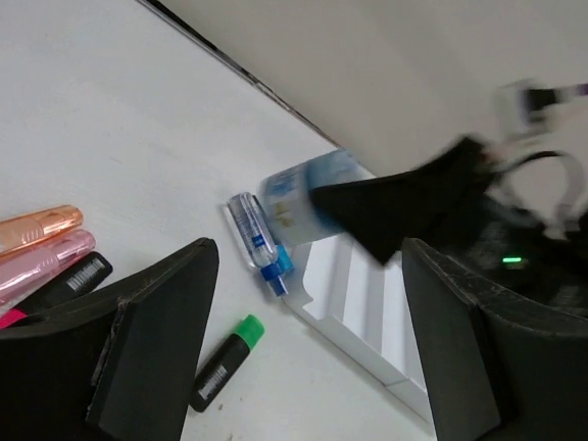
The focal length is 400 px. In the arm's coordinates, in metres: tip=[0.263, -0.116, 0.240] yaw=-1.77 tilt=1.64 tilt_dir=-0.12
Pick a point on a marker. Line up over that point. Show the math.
Marker: pixel (243, 339)
Going straight down, the gripper lands at: (49, 399)
Offset right in the image ≈ 0.137 m
Offset up in the image ≈ 0.087 m
Image right, in the arm's axes = (cos(yaw), sin(yaw)) = (cos(-1.77), sin(-1.77)) = (-0.198, -0.980)
Image up, in the arm's axes = (-sin(yaw), cos(yaw)) = (0.980, -0.198)
Move = offset right × image right + offset up × image up = 0.137 × (-0.198, -0.980) + 0.087 × (0.980, -0.198) = (0.058, -0.151) m
Target = tip + move = (0.263, -0.116) + (0.058, -0.151) = (0.321, -0.267) m
Distance to move = √(0.058² + (-0.151)²) = 0.162 m
Lined up before moving (within 0.02 m)? 0.162 ≥ 0.02, so no
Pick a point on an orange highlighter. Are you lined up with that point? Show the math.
Orange highlighter: pixel (20, 232)
Going straight down, the gripper lands at: (49, 399)
Offset right in the image ≈ -0.070 m
Offset up in the image ≈ 0.093 m
Image right, in the arm's axes = (cos(yaw), sin(yaw)) = (cos(-1.77), sin(-1.77)) = (-0.198, -0.980)
Image up, in the arm's axes = (-sin(yaw), cos(yaw)) = (0.980, -0.198)
Move = offset right × image right + offset up × image up = -0.070 × (-0.198, -0.980) + 0.093 × (0.980, -0.198) = (0.105, 0.050) m
Target = tip + move = (0.263, -0.116) + (0.105, 0.050) = (0.368, -0.066) m
Distance to move = √(0.105² + 0.050²) = 0.116 m
Lined up (within 0.02 m)? 0.116 ≥ 0.02, so no
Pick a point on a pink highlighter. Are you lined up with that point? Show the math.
Pink highlighter: pixel (20, 275)
Going straight down, the gripper lands at: (49, 399)
Offset right in the image ≈ -0.055 m
Offset up in the image ≈ 0.064 m
Image right, in the arm's axes = (cos(yaw), sin(yaw)) = (cos(-1.77), sin(-1.77)) = (-0.198, -0.980)
Image up, in the arm's axes = (-sin(yaw), cos(yaw)) = (0.980, -0.198)
Move = offset right × image right + offset up × image up = -0.055 × (-0.198, -0.980) + 0.064 × (0.980, -0.198) = (0.074, 0.041) m
Target = tip + move = (0.263, -0.116) + (0.074, 0.041) = (0.337, -0.075) m
Distance to move = √(0.074² + 0.041²) = 0.085 m
Lined up (within 0.02 m)? 0.085 ≥ 0.02, so no
